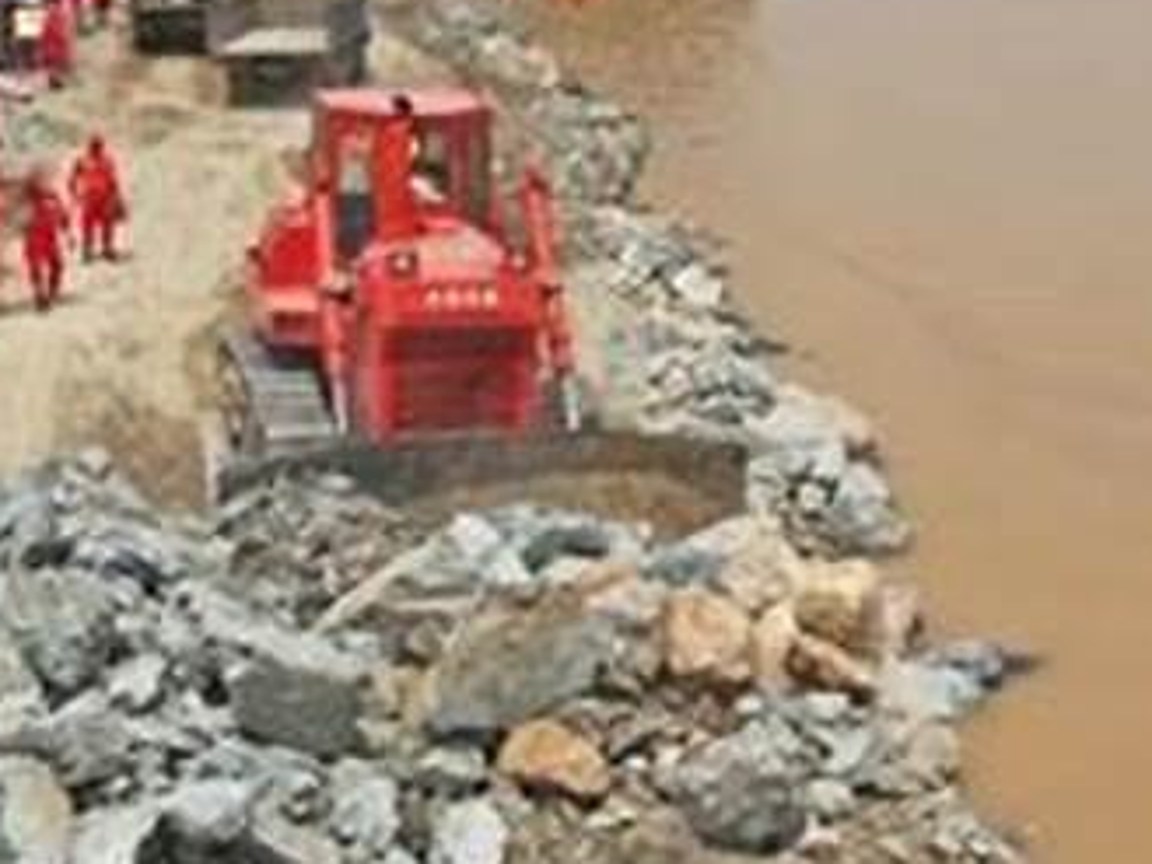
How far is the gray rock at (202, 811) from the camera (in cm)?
1015.6
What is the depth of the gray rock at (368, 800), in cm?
1057.0
